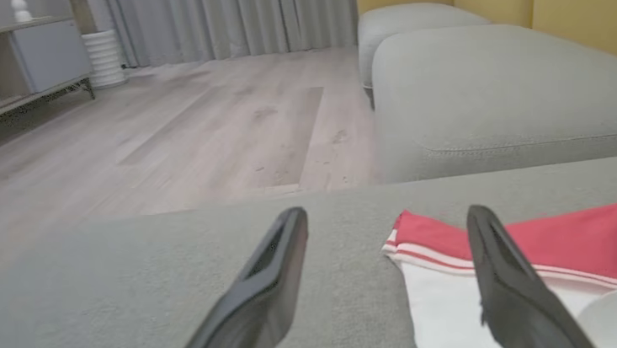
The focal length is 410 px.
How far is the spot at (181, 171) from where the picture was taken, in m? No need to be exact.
1.52 metres
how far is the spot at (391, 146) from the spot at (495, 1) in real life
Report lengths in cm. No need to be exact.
142 centimetres
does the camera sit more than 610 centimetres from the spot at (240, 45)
No
